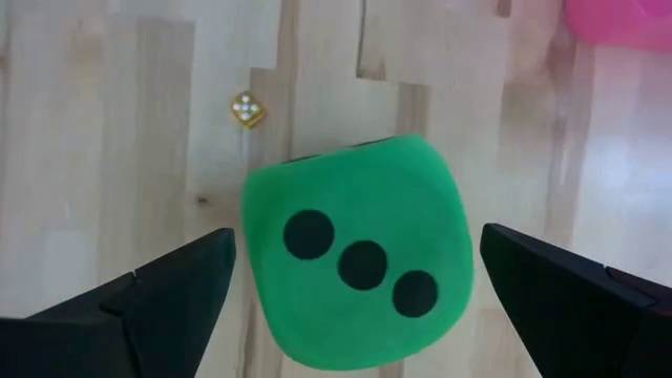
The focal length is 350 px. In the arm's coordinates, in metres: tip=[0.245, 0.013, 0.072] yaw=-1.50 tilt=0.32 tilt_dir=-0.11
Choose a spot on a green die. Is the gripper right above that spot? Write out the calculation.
Green die: pixel (355, 221)
Spot straight below the gripper: (366, 243)
Error right in the picture ≈ -0.004 m
Error up in the picture ≈ 0.007 m
Picture right, in the arm's axes = (cos(yaw), sin(yaw)) = (cos(-1.50), sin(-1.50)) = (0.071, -0.997)
Picture up, in the arm's axes = (-sin(yaw), cos(yaw)) = (0.997, 0.071)
Move = error right × picture right + error up × picture up = -0.004 × (0.071, -0.997) + 0.007 × (0.997, 0.071) = (0.007, 0.004) m
Goal = tip + move = (0.245, 0.013) + (0.007, 0.004) = (0.252, 0.017) m
Length of the move = √(0.007² + 0.004²) = 0.008 m
Lined up (within 0.02 m)? 0.008 < 0.02, so yes
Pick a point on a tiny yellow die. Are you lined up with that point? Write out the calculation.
Tiny yellow die: pixel (248, 111)
Spot straight below the gripper: (366, 243)
Error right in the picture ≈ -0.052 m
Error up in the picture ≈ 0.056 m
Picture right, in the arm's axes = (cos(yaw), sin(yaw)) = (cos(-1.50), sin(-1.50)) = (0.071, -0.997)
Picture up, in the arm's axes = (-sin(yaw), cos(yaw)) = (0.997, 0.071)
Move = error right × picture right + error up × picture up = -0.052 × (0.071, -0.997) + 0.056 × (0.997, 0.071) = (0.052, 0.056) m
Goal = tip + move = (0.245, 0.013) + (0.052, 0.056) = (0.297, 0.069) m
Length of the move = √(0.052² + 0.056²) = 0.076 m
Lined up (within 0.02 m)? 0.076 ≥ 0.02, so no
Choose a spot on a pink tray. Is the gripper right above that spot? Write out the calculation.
Pink tray: pixel (620, 22)
Spot straight below the gripper: (366, 243)
Error right in the picture ≈ 0.148 m
Error up in the picture ≈ 0.105 m
Picture right, in the arm's axes = (cos(yaw), sin(yaw)) = (cos(-1.50), sin(-1.50)) = (0.071, -0.997)
Picture up, in the arm's axes = (-sin(yaw), cos(yaw)) = (0.997, 0.071)
Move = error right × picture right + error up × picture up = 0.148 × (0.071, -0.997) + 0.105 × (0.997, 0.071) = (0.115, -0.140) m
Goal = tip + move = (0.245, 0.013) + (0.115, -0.140) = (0.360, -0.127) m
Length of the move = √(0.115² + (-0.140)²) = 0.181 m
Lined up (within 0.02 m)? 0.181 ≥ 0.02, so no
